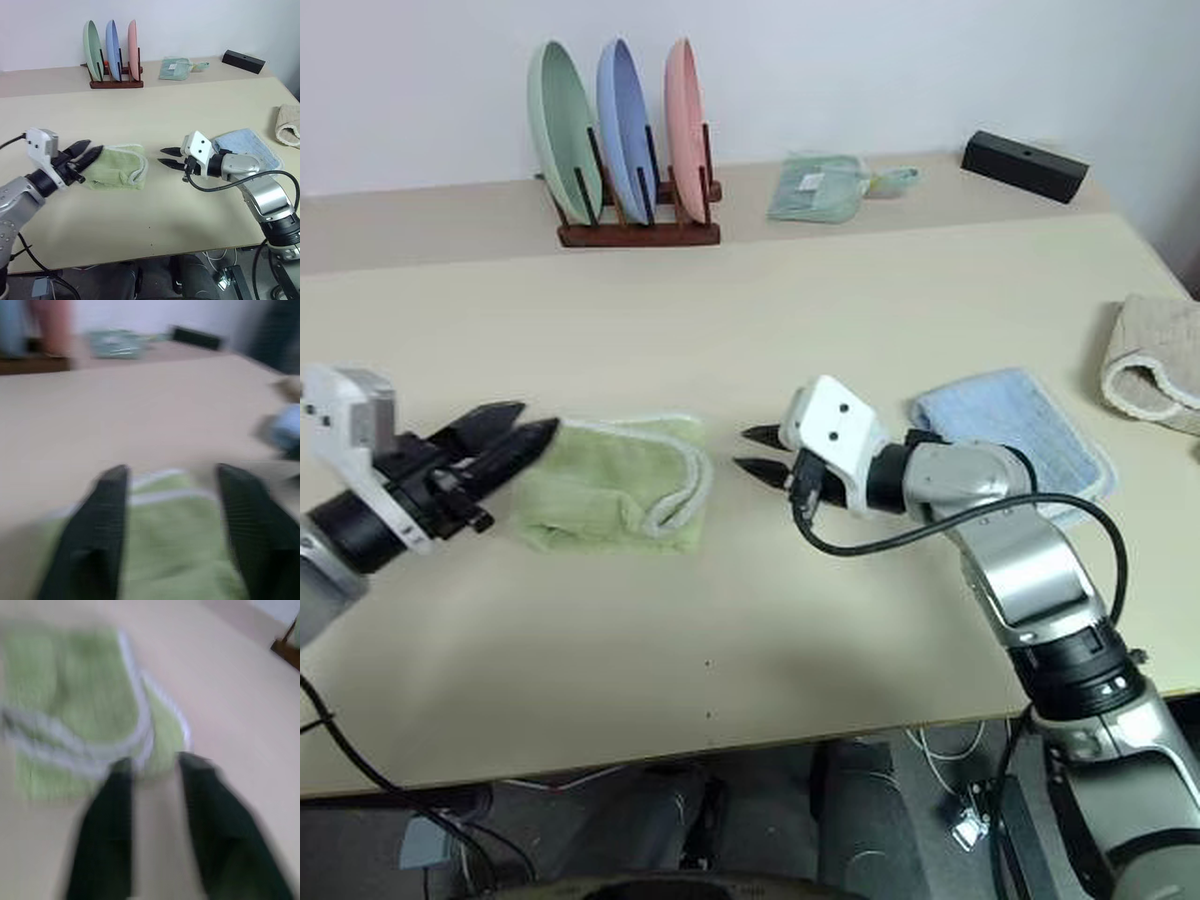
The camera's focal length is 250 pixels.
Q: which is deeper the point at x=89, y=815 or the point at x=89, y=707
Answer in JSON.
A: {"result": "point at x=89, y=707"}
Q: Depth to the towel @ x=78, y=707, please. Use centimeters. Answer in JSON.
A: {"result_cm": 16.6}
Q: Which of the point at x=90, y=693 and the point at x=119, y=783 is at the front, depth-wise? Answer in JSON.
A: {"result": "point at x=119, y=783"}
